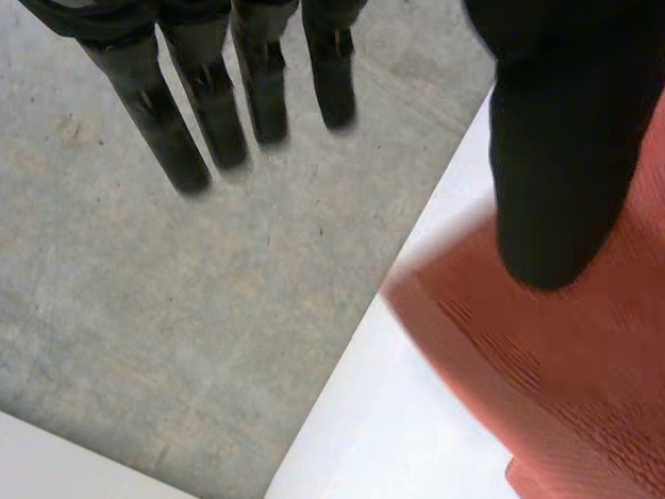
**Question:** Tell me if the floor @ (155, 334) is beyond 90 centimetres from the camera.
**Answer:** no

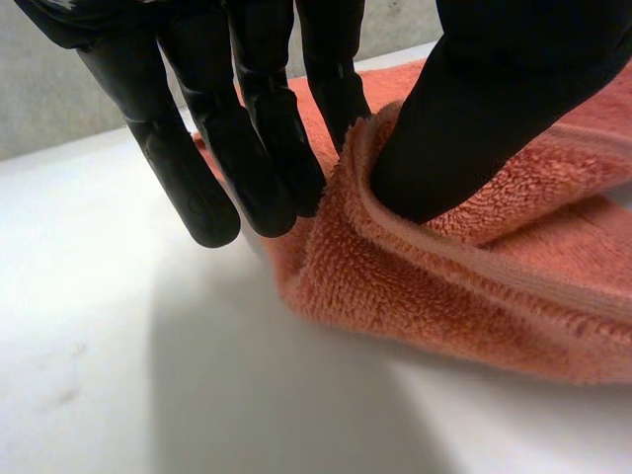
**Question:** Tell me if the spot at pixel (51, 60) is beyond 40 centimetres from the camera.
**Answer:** yes

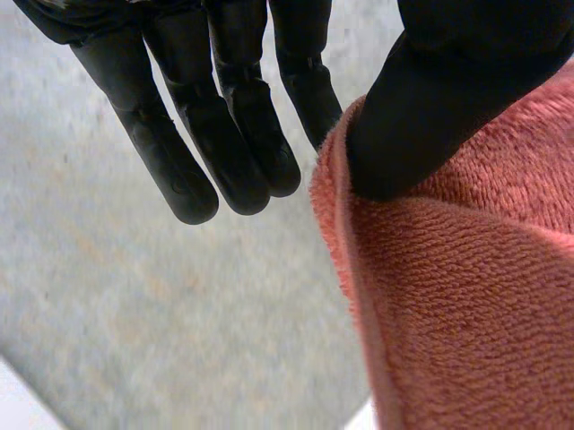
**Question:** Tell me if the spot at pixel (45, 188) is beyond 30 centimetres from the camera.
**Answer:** yes

